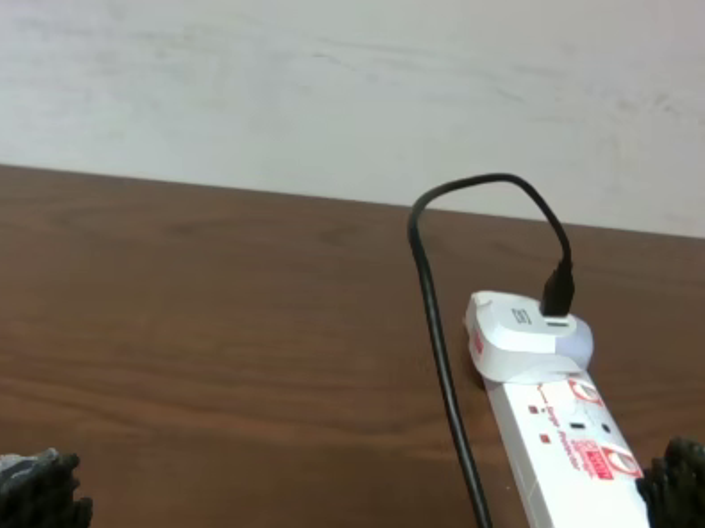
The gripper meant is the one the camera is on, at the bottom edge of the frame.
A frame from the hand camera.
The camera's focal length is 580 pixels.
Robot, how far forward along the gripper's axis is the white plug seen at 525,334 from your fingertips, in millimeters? Roughly 232 mm
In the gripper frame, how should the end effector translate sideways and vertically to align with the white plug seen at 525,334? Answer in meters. 0.103 m to the right / 0.097 m down
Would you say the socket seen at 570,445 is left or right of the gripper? Right
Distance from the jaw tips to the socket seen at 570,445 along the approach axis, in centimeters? Roughly 17.7 cm
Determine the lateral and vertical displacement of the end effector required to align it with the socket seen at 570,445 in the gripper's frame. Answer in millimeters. 117 mm to the right / 134 mm down
